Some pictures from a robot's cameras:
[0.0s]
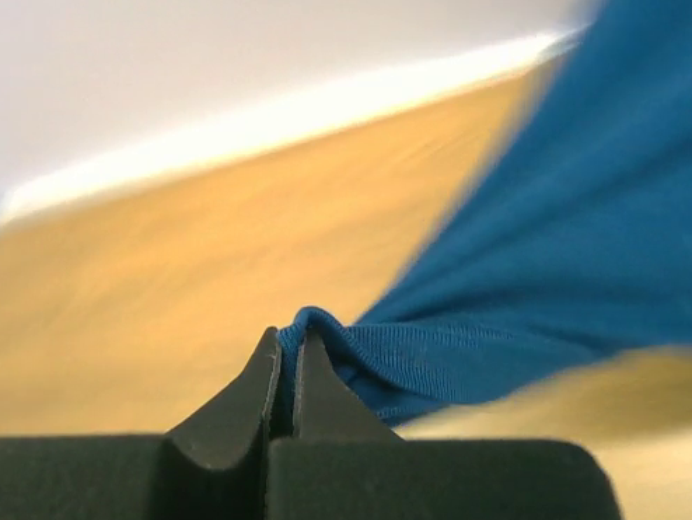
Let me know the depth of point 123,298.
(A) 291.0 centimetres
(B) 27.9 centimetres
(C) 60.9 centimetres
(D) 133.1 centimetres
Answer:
C
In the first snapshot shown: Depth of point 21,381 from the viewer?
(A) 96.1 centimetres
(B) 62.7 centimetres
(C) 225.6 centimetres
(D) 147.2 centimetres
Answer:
B
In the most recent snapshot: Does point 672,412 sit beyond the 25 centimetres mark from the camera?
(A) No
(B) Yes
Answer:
B
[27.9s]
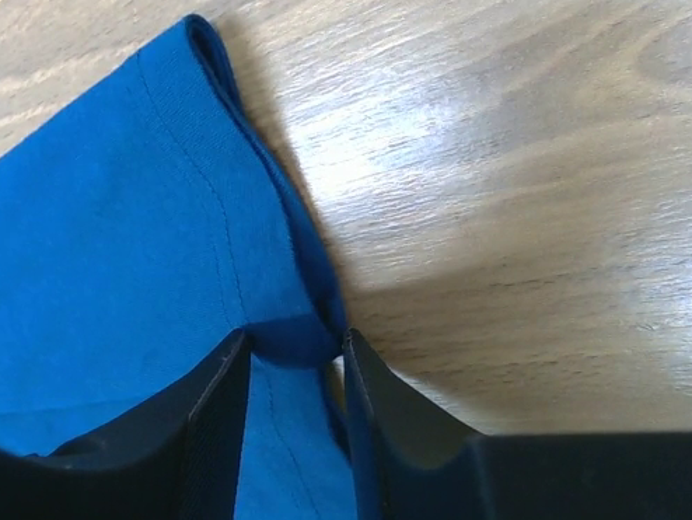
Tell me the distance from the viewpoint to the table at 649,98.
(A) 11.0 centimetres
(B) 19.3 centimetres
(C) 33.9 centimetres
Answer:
A
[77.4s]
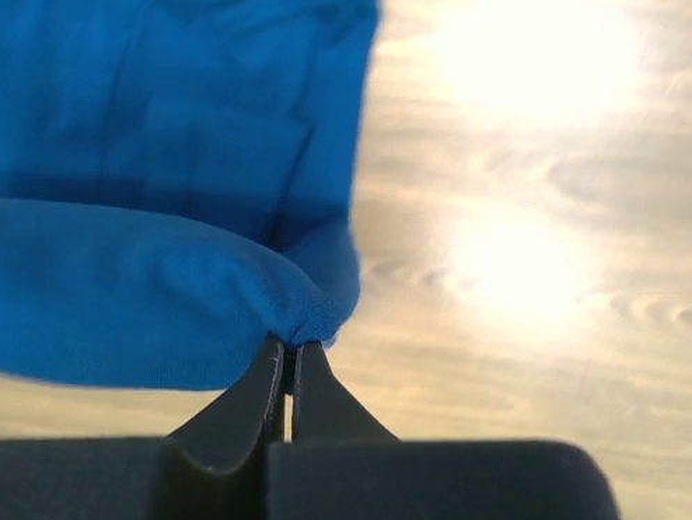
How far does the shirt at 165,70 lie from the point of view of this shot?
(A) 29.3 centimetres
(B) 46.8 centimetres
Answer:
A
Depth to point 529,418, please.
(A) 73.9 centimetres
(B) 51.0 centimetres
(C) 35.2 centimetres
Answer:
C
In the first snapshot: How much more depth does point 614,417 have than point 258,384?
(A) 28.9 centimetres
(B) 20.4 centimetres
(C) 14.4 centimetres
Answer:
A
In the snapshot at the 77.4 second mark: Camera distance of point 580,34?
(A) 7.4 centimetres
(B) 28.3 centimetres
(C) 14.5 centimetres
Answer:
B
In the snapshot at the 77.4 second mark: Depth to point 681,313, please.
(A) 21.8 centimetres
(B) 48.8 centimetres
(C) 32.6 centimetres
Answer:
C
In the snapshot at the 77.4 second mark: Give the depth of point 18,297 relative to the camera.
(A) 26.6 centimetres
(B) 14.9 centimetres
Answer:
B
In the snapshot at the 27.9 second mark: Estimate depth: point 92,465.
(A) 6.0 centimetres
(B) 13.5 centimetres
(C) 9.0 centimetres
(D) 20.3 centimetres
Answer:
A
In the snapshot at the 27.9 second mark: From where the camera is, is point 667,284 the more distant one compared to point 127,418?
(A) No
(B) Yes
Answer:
B
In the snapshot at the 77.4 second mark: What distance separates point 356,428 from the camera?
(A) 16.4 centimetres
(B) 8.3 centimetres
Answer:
B
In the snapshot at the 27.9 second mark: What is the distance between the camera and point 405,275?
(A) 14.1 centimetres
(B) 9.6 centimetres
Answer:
A
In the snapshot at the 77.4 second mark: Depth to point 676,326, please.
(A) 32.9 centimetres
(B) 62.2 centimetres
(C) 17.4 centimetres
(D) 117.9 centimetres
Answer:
A
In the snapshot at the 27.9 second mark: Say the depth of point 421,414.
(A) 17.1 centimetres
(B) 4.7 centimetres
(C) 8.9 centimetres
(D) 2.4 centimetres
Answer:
C
